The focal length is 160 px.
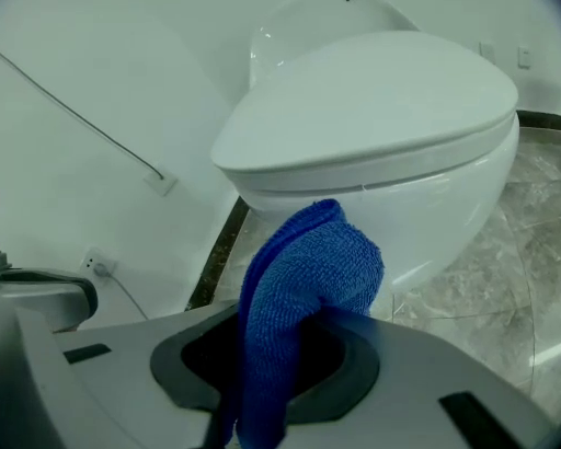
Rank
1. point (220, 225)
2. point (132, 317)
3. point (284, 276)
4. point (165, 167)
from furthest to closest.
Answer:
point (220, 225) > point (165, 167) > point (132, 317) > point (284, 276)

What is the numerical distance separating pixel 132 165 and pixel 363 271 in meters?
0.630

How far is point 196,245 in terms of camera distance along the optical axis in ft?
1.874

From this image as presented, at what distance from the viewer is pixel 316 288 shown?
7.6 cm

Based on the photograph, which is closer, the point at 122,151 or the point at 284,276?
the point at 284,276

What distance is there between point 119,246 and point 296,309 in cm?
54.6

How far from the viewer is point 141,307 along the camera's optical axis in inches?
14.91

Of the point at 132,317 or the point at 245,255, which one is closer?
the point at 132,317

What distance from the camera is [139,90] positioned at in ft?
1.247

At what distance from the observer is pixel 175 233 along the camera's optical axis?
0.508 meters

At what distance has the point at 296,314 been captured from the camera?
7.1cm

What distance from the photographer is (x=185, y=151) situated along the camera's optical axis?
1.831ft

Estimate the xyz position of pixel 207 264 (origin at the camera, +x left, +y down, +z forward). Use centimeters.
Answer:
(28.0, 15.6, 59.4)

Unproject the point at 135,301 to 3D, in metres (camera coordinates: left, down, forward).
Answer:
(0.430, 0.236, 0.366)

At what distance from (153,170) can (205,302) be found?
1.683 ft

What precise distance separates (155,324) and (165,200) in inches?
22.14

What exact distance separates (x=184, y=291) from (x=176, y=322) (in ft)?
1.851

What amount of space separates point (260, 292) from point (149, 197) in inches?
22.12

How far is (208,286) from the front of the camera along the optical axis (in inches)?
22.89

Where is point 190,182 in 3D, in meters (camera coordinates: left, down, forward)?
(0.345, -0.162, 0.570)

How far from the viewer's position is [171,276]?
0.476 m

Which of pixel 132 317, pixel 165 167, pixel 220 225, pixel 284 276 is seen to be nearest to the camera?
pixel 284 276

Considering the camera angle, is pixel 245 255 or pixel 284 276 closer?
pixel 284 276
